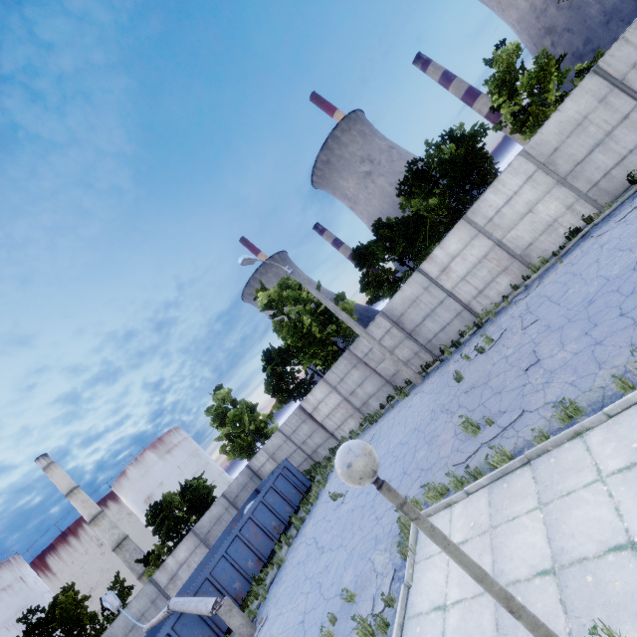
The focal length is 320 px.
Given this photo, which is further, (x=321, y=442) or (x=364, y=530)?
(x=321, y=442)

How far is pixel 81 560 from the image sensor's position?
212 feet

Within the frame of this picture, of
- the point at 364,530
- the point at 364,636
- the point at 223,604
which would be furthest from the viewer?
the point at 223,604

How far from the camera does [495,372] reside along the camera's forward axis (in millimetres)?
9680

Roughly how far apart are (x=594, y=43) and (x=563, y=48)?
6.10 meters

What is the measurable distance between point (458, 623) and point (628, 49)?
16.2 metres

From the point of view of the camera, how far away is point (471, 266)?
46.5 ft

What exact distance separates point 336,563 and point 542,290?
1116cm

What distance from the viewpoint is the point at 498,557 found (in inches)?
196

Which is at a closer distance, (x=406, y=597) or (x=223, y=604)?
(x=406, y=597)

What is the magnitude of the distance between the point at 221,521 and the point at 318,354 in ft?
43.5

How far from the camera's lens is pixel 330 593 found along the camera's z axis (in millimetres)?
8414

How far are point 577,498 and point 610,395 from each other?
1962 mm

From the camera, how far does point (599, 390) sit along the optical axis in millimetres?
5711

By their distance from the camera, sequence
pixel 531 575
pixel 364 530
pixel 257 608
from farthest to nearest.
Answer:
pixel 257 608
pixel 364 530
pixel 531 575

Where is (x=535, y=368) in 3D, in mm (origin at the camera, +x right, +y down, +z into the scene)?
(5433, 1256, 7957)

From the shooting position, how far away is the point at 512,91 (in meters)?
15.3

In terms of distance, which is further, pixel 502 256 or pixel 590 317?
pixel 502 256

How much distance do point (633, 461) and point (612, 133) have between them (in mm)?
12151

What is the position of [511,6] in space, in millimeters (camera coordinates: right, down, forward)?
(41837, -67782, 69188)

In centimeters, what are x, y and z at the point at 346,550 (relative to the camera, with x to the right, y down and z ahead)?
(84, 686, 940)

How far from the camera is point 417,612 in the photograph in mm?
5543

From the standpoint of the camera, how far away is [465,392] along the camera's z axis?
34.2ft
